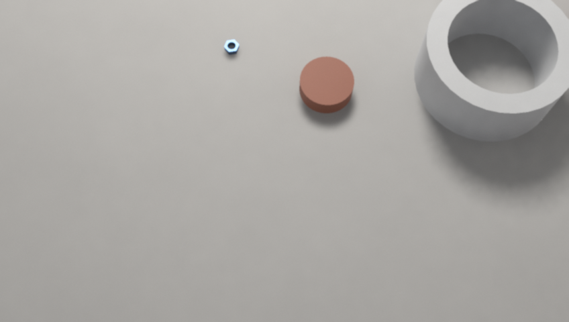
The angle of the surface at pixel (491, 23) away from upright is 0 deg.
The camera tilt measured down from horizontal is 69 deg.
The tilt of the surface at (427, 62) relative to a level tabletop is 89 deg.
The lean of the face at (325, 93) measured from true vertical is 90 deg.
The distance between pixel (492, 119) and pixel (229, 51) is 8 inches.
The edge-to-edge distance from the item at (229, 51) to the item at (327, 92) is 2 inches.
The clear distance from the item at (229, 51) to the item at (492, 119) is 5 inches.
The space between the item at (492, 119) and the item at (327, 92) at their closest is 2 inches.
